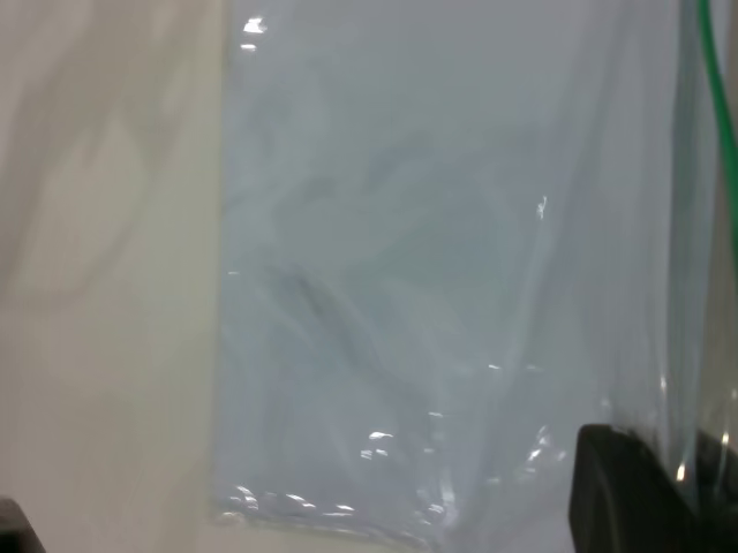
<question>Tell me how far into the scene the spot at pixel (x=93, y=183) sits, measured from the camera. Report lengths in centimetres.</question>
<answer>37.1cm</answer>
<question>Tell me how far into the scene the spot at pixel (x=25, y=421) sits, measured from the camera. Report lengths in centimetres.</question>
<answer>40.0cm</answer>
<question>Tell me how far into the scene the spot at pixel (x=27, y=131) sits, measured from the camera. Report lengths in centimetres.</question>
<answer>43.6cm</answer>
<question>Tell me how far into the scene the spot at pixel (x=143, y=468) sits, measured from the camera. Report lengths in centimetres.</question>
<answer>31.6cm</answer>
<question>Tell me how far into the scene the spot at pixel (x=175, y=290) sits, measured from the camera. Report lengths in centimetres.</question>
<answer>31.2cm</answer>
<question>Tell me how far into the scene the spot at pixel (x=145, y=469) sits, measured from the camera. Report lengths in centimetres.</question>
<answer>31.5cm</answer>
